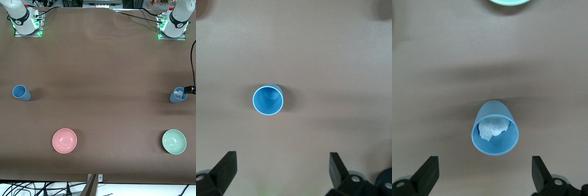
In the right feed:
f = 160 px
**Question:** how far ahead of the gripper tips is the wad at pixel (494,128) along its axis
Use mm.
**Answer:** 151

